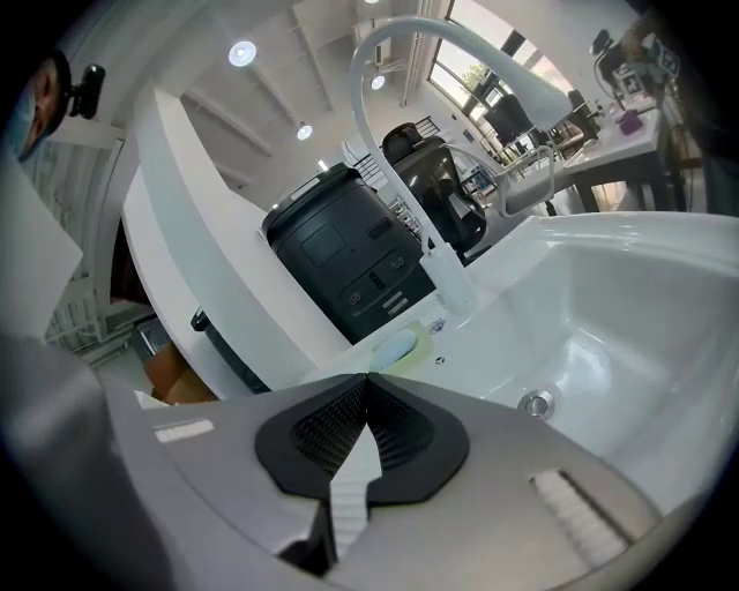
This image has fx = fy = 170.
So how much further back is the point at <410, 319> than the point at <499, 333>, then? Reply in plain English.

Subtracting the depth of the point at <499, 333> from that of the point at <410, 319> gives 10.4 cm.

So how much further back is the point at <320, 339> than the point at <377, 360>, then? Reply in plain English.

Subtracting the depth of the point at <377, 360> from that of the point at <320, 339> gives 20.7 cm.

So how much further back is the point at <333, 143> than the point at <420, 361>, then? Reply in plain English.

Subtracting the depth of the point at <420, 361> from that of the point at <333, 143> gives 416.0 cm.

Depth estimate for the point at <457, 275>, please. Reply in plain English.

In camera coordinates, the point at <457, 275> has a depth of 24.8 cm.

